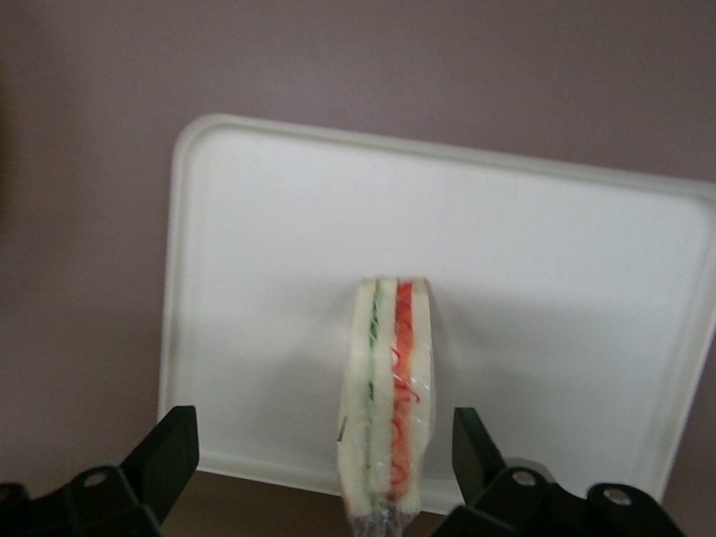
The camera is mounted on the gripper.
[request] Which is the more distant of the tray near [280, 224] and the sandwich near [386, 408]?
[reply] tray
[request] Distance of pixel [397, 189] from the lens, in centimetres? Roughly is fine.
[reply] 29
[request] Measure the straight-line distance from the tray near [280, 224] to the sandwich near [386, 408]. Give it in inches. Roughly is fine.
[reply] 6
